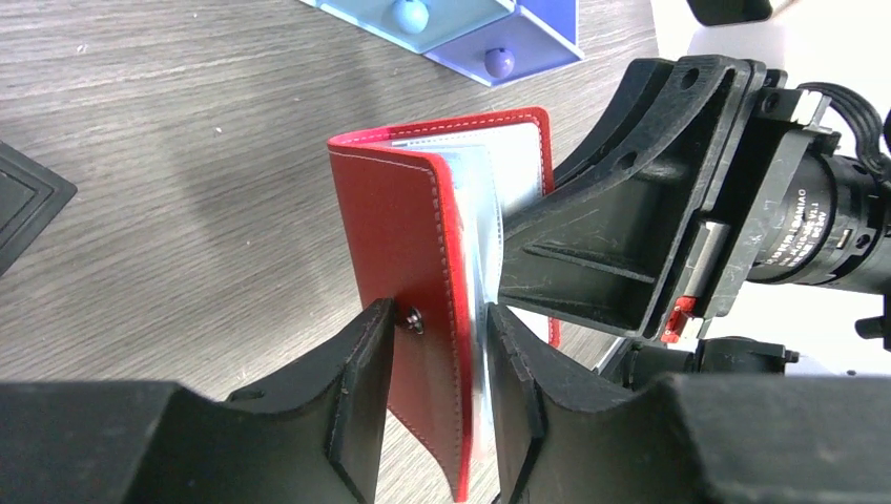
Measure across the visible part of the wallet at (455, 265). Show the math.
Physical span ≈ 10.6 cm
Endpoints: (436, 121), (481, 453)
Apparent span = sqrt((481 - 436)^2 + (453 - 121)^2) = 335 px
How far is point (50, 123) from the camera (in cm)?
16.5
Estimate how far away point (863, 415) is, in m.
0.032
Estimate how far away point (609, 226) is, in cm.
17.0
